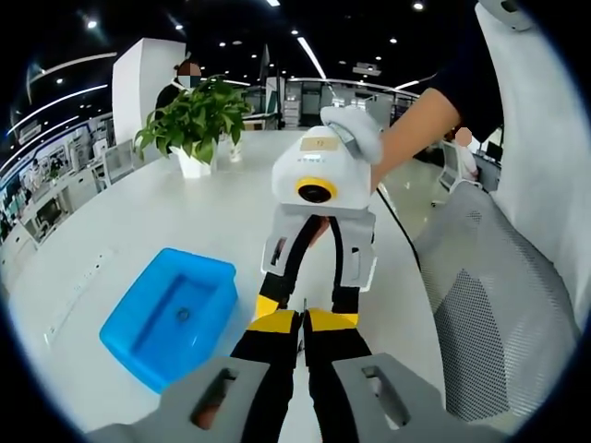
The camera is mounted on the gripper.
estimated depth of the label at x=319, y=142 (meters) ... 0.119
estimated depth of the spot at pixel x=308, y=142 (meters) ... 0.121
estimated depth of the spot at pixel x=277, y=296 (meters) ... 0.157
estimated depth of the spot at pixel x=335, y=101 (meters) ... 5.056
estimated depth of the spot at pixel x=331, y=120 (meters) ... 0.129
